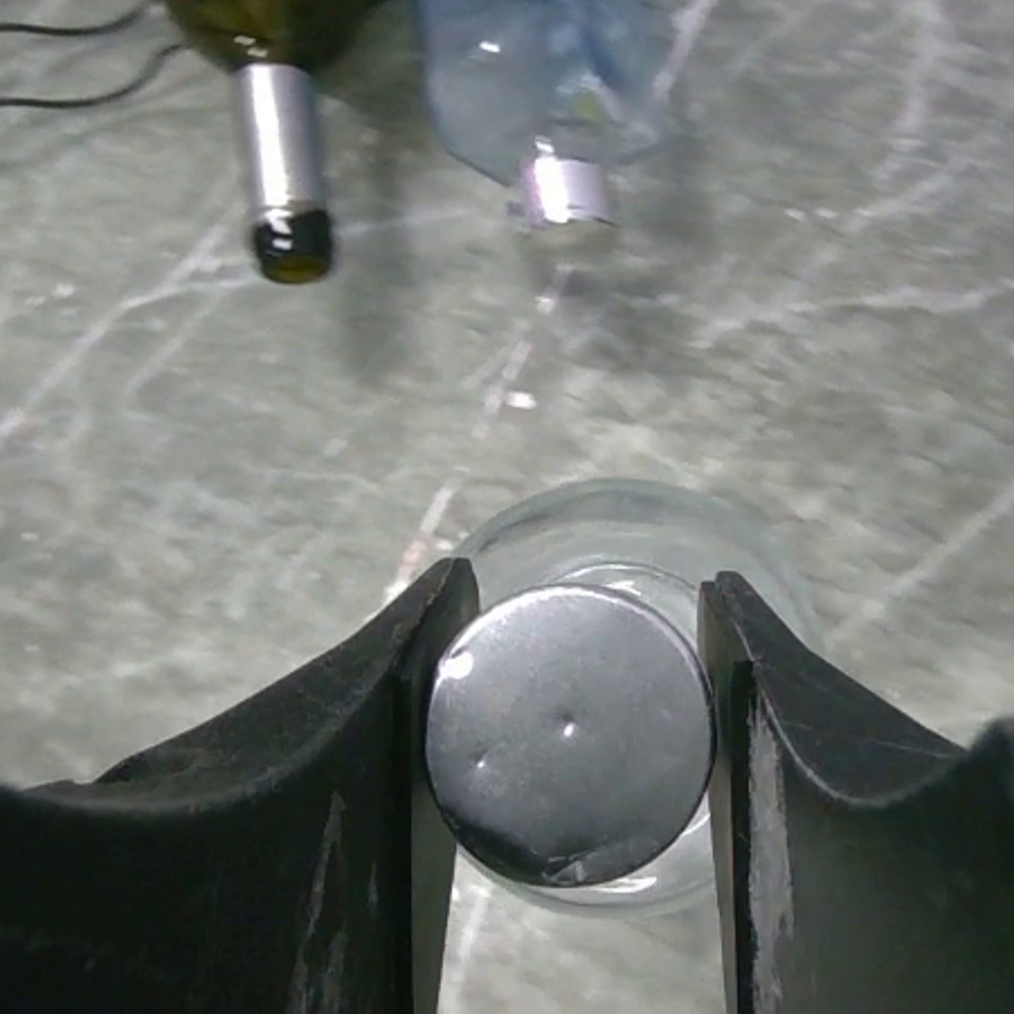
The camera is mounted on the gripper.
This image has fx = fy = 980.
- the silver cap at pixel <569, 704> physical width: 3.1 centimetres
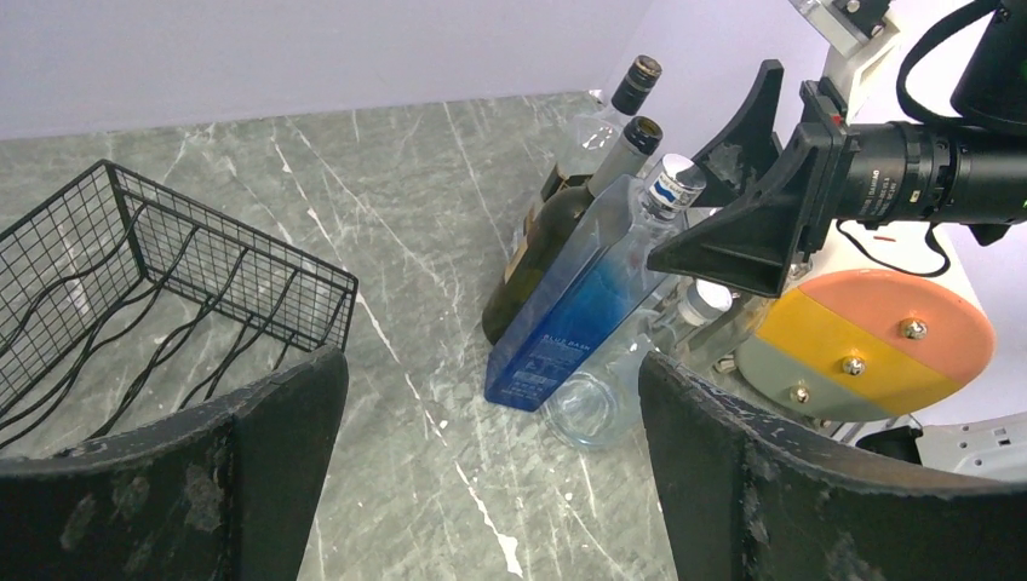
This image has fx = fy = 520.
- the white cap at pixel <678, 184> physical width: 2.9 centimetres
